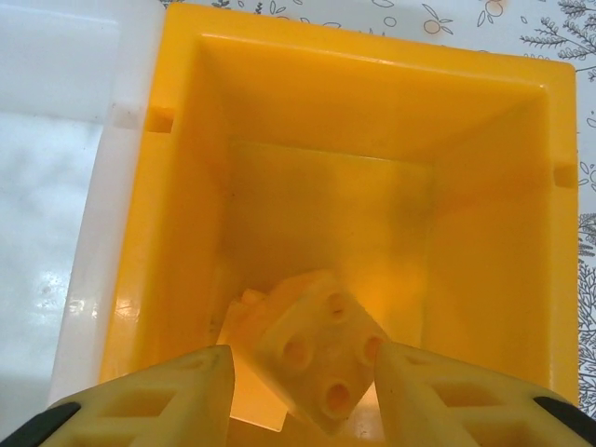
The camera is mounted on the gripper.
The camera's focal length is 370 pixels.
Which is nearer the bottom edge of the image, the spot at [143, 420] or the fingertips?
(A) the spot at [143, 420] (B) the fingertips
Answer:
A
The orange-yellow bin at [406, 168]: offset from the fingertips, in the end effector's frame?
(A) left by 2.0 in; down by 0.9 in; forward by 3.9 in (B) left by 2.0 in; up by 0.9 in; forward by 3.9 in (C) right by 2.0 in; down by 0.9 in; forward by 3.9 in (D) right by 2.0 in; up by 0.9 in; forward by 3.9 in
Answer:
D
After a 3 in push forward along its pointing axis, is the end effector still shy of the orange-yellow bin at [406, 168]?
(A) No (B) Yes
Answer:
B
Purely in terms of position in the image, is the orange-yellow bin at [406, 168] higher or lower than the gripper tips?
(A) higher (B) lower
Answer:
A
